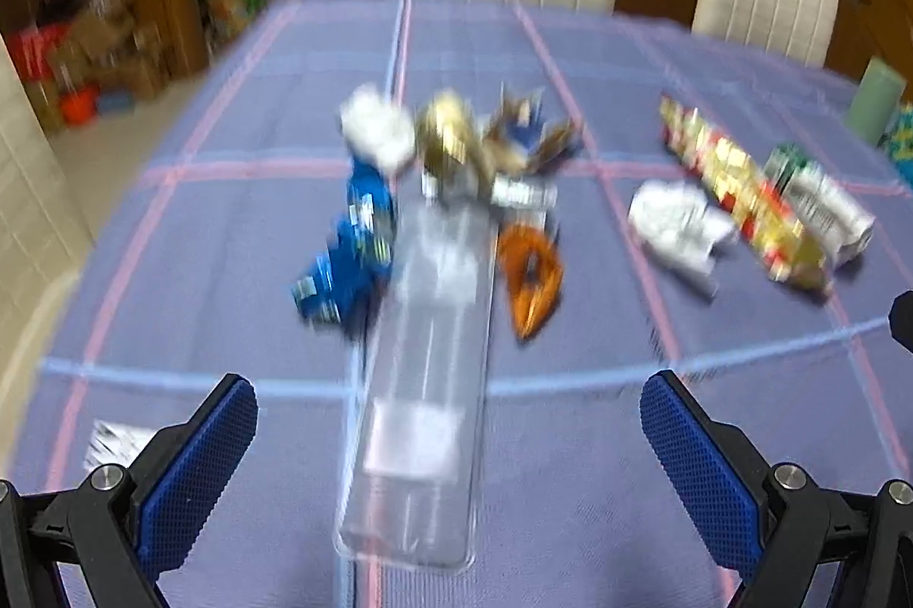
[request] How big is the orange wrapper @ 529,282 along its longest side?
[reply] 5.3 cm
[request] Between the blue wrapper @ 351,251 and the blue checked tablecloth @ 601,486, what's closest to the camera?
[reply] The blue checked tablecloth
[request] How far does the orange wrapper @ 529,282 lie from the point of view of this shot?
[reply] 23.3 cm
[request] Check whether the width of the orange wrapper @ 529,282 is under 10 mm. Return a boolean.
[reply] False
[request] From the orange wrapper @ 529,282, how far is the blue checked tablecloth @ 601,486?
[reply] 10.6 cm
